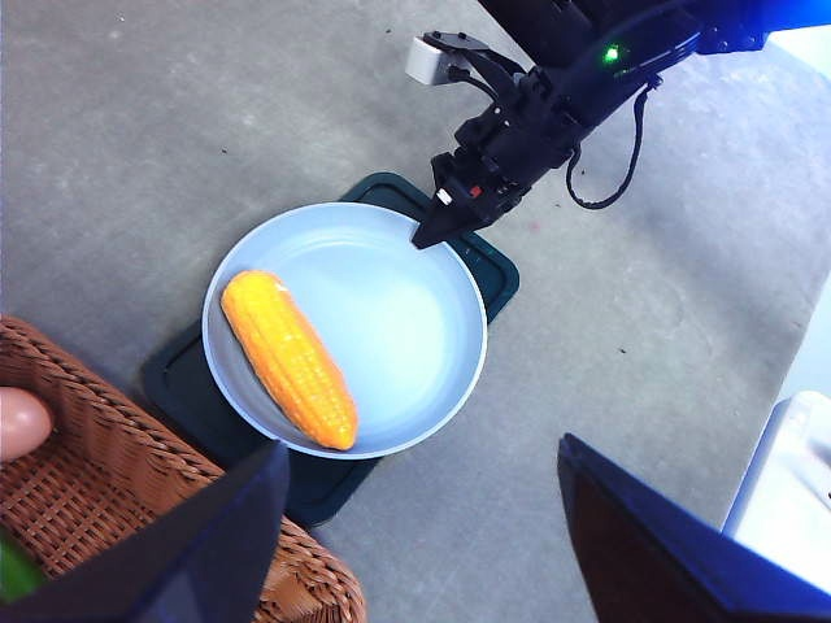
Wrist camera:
The green pepper near (21, 576), left of the hand or right of it?
Answer: left
How far away along the pointing direction is the black tray near (179, 388) from the gripper fingertips, in millimetres?
Answer: 258 millimeters
Which way should the end effector shift to line up with the light-blue plate near (396, 310), left or right?
Answer: left
